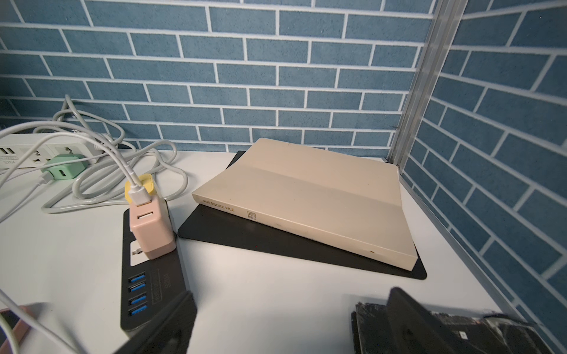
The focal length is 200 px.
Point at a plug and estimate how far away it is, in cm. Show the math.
Location: (150, 223)
Edges: (143, 204), (163, 254)
Size in the image = sqrt((163 - 143)**2 + (254 - 204)**2) = 54 px
Real size ~ 5.0 cm
Distance = focal length * real size / size in the image = 200 * 5.0 / 54 = 18.5 cm
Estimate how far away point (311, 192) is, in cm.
30.8
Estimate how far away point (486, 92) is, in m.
0.301
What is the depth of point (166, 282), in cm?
17.8
